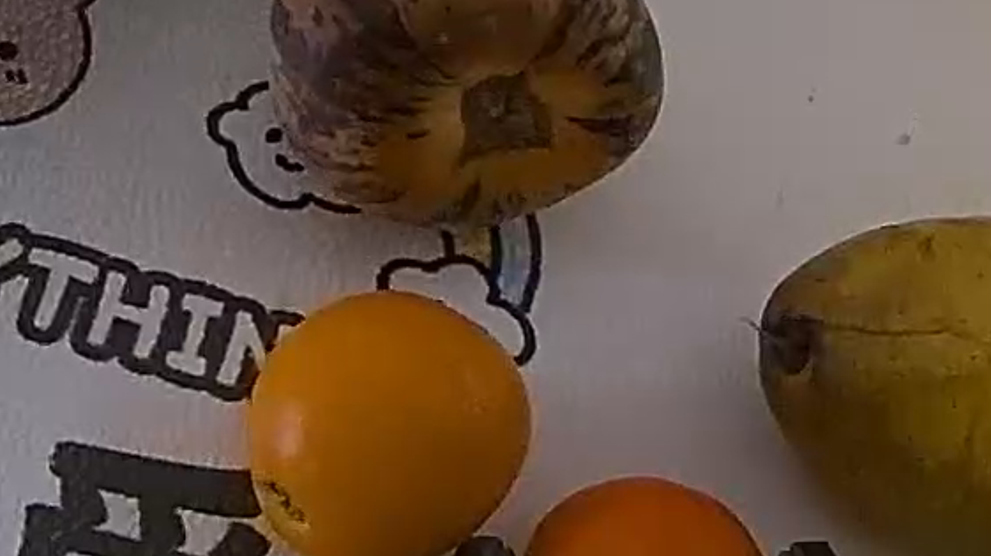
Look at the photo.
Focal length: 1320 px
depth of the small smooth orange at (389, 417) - 14.5 centimetres
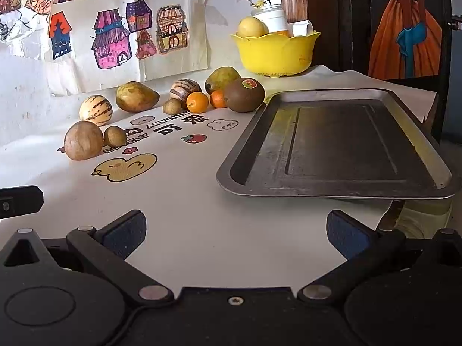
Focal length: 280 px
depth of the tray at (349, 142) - 28.0 centimetres
